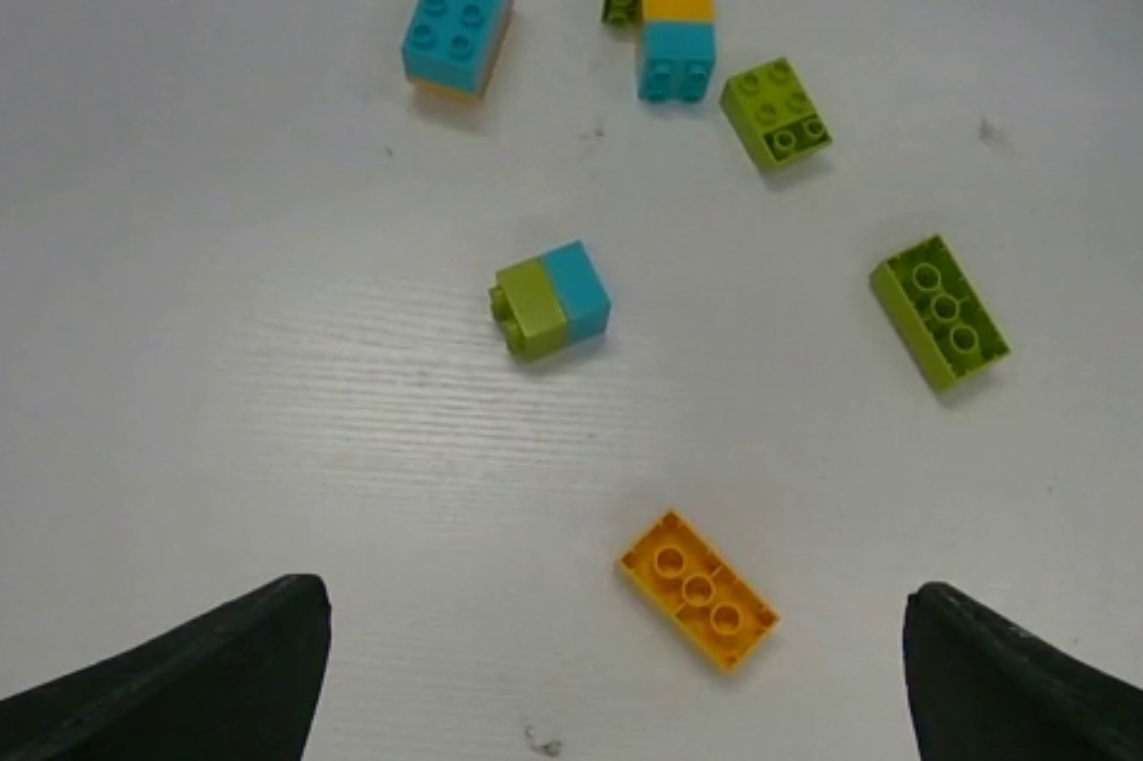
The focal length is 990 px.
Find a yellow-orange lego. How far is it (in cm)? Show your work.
Location: (673, 567)
Edges: (644, 537), (753, 646)
Span in pixels = sqrt((753 - 644)**2 + (646 - 537)**2) = 154 px
Real span ~ 6.2 cm
Distance from the camera = focal length * real span / span in pixels = 990 * 6.2 / 154 = 39.9 cm
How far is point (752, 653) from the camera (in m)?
0.41
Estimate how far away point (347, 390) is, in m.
0.41
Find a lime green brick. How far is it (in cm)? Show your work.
Location: (934, 307)
Edges: (902, 254), (974, 373)
Span in pixels = sqrt((974 - 902)**2 + (373 - 254)**2) = 139 px
Real span ~ 6.2 cm
Distance from the camera = focal length * real span / span in pixels = 990 * 6.2 / 139 = 44.2 cm
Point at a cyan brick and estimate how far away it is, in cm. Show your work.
Location: (572, 276)
Edges: (565, 247), (592, 334)
Span in pixels = sqrt((592 - 565)**2 + (334 - 247)**2) = 91 px
Real span ~ 3.7 cm
Distance from the camera = focal length * real span / span in pixels = 990 * 3.7 / 91 = 40.3 cm
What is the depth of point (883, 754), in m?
0.41
